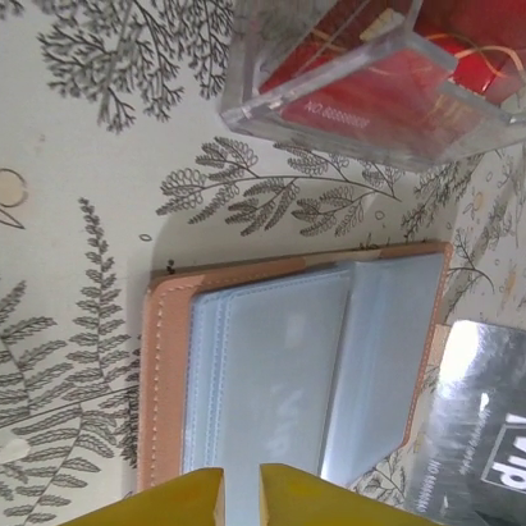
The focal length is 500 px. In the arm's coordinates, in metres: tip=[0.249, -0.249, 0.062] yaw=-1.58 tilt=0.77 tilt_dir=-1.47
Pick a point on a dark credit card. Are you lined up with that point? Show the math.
Dark credit card: pixel (518, 449)
Where the gripper would land, going straight down: (111, 396)
Error right in the image: about 0.103 m
Error up in the image: about -0.036 m
Image right, in the arm's axes = (cos(yaw), sin(yaw)) = (cos(-1.58), sin(-1.58)) = (-0.009, -1.000)
Image up, in the arm's axes = (-sin(yaw), cos(yaw)) = (1.000, -0.009)
Move = error right * image right + error up * image up = 0.103 * (-0.009, -1.000) + (-0.036) * (1.000, -0.009) = (-0.037, -0.103) m
Target = tip + move = (0.249, -0.249) + (-0.037, -0.103) = (0.212, -0.352) m
Distance to move = sqrt((-0.037)^2 + (-0.103)^2) = 0.109 m
Lined up (within 0.02 m)? 0.109 >= 0.02, so no
